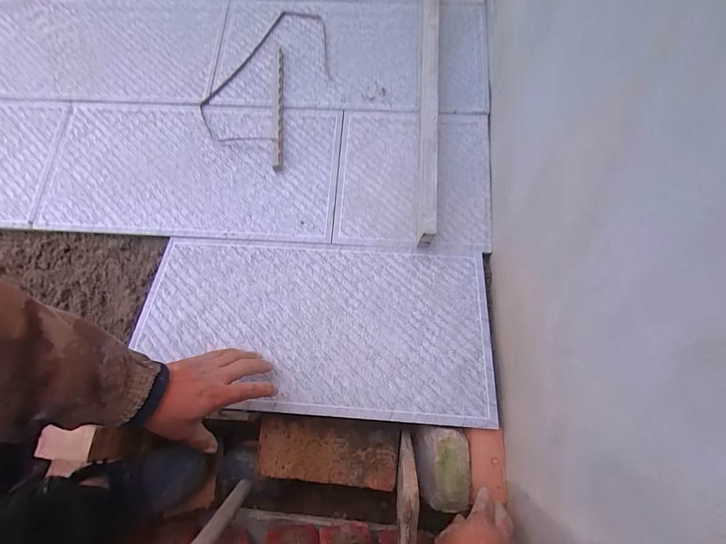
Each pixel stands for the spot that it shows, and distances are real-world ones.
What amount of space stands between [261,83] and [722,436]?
32.74 inches

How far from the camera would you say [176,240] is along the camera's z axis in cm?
63.5

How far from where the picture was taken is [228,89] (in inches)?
27.82

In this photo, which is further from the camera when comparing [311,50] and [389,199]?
[311,50]

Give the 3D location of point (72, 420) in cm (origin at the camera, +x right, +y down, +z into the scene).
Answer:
(-27.4, 14.0, 31.2)

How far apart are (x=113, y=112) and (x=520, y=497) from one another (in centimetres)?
100.3

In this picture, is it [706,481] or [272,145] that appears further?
[272,145]

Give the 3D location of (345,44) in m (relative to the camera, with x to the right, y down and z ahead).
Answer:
(-0.039, -0.507, 0.737)

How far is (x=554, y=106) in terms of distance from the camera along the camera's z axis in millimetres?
817

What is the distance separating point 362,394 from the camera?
509 mm

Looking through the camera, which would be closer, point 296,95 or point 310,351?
point 310,351

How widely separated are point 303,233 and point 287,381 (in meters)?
0.271

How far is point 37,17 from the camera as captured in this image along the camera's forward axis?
2.484ft

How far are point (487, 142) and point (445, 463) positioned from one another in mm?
588

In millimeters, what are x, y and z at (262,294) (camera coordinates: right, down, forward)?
(-177, 41, 585)

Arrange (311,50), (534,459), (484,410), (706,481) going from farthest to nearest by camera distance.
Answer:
(311,50) > (484,410) > (534,459) > (706,481)

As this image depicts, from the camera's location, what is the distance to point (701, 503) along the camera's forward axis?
0.197 meters

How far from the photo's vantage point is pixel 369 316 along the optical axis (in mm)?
564

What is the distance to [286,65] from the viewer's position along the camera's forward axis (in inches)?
28.01

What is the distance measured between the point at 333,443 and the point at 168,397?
279 mm

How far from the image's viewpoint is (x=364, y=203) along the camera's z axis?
0.651m

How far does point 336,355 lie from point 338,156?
0.395 meters

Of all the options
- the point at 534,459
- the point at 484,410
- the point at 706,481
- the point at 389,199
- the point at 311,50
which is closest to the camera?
the point at 706,481
